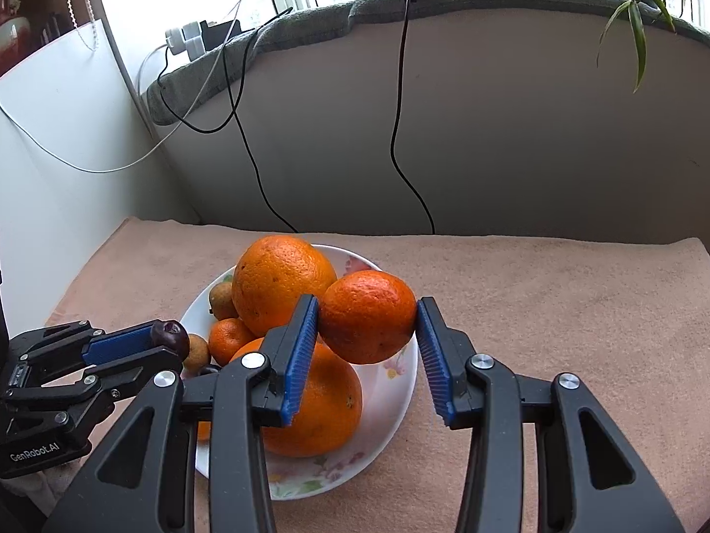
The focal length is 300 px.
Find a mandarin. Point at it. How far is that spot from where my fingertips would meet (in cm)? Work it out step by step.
Where the fingertips would meet: at (366, 310), depth ≈ 12.9 cm
Mandarin: at (367, 316), depth ≈ 10.4 cm
Forward = object depth − fingertip depth = 10.4 − 12.9 = -2.5 cm
Right of the fingertips ≈ 0.0 cm
Down from the fingertips ≈ -0.5 cm
Distance = √(forward² + right² + down²) = √((-2.5)² + 0.0² + (-0.5)²) = 2.5 cm
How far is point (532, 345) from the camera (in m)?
0.155
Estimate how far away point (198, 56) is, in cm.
36.6
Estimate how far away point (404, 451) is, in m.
0.130
